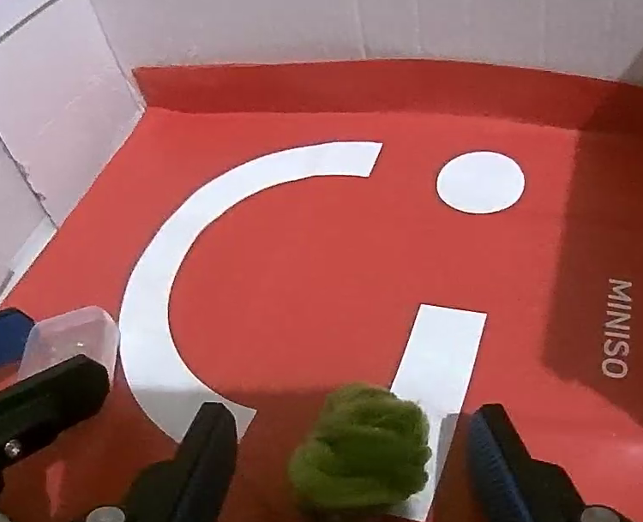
What's the depth to the green wool ball? Measure in m. Roughly is fine. Tell me briefly.
=> I'd estimate 0.10 m.
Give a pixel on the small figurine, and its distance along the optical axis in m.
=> I can't tell, because I don't see any small figurine.
How far away does the spot at (469, 206) sit from the point where this was shot? Measure in m. Roughly is fine. Tell me briefly.
=> About 0.18 m.
